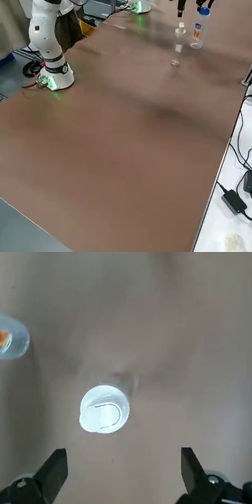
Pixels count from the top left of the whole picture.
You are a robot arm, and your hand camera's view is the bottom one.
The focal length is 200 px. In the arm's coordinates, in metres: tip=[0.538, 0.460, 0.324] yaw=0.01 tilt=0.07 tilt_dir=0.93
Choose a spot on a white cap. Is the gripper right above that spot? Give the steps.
White cap: at (104, 409)
Going straight down, the gripper lands at: (127, 421)
Offset right in the image ~ -0.024 m
Offset up in the image ~ 0.018 m
Image right, in the arm's axes = (cos(yaw), sin(yaw)) = (cos(0.01), sin(0.01)) = (1.000, 0.010)
Image up, in the arm's axes = (-sin(yaw), cos(yaw)) = (-0.010, 1.000)
Move = offset right * image right + offset up * image up = -0.024 * (1.000, 0.010) + 0.018 * (-0.010, 1.000) = (-0.024, 0.018) m
Target = tip + move = (0.538, 0.460) + (-0.024, 0.018) = (0.514, 0.478) m
Length of the move = sqrt((-0.024)**2 + 0.018**2) = 0.030 m
Lined up (within 0.02 m)? 0.030 >= 0.02, so no
